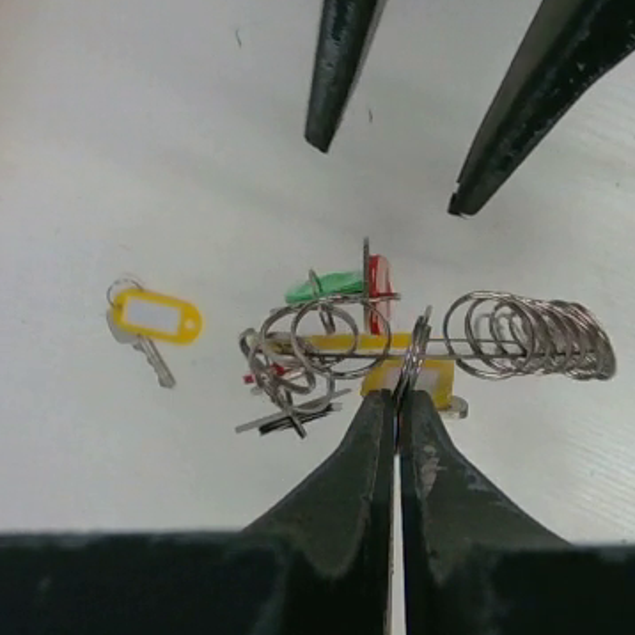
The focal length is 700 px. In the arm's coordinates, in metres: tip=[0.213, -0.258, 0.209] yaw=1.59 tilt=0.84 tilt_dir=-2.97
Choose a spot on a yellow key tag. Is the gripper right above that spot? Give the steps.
Yellow key tag: at (151, 314)
Spot straight below the gripper: (467, 330)
Error right in the image ≈ -0.163 m
Error up in the image ≈ 0.008 m
Image right, in the arm's axes = (cos(yaw), sin(yaw)) = (cos(1.59), sin(1.59)) = (-0.019, 1.000)
Image up, in the arm's axes = (-sin(yaw), cos(yaw)) = (-1.000, -0.019)
Move = error right × image right + error up × image up = -0.163 × (-0.019, 1.000) + 0.008 × (-1.000, -0.019) = (-0.005, -0.163) m
New position = tip + move = (0.213, -0.258) + (-0.005, -0.163) = (0.208, -0.421) m
Length of the move = √((-0.005)² + (-0.163)²) = 0.163 m
Lined up (within 0.02 m)? 0.163 ≥ 0.02, so no
